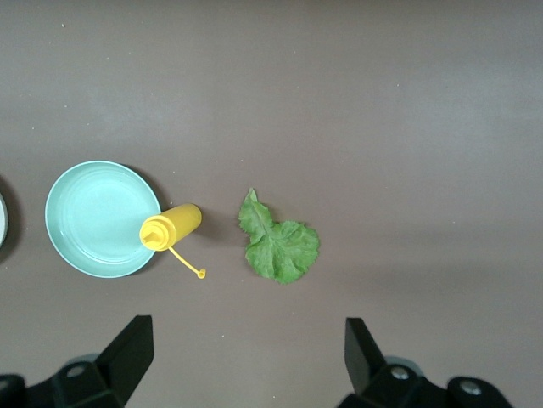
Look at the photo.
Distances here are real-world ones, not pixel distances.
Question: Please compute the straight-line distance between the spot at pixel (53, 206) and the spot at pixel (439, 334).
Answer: ~70.3 cm

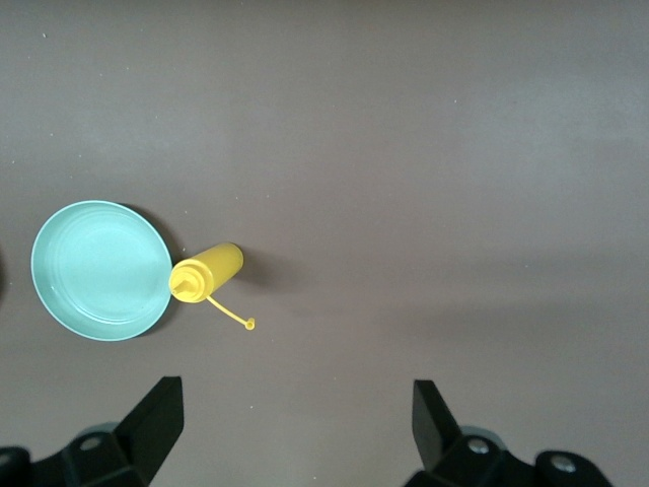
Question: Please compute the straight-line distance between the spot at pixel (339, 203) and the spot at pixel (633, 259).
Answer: ~41.1 cm

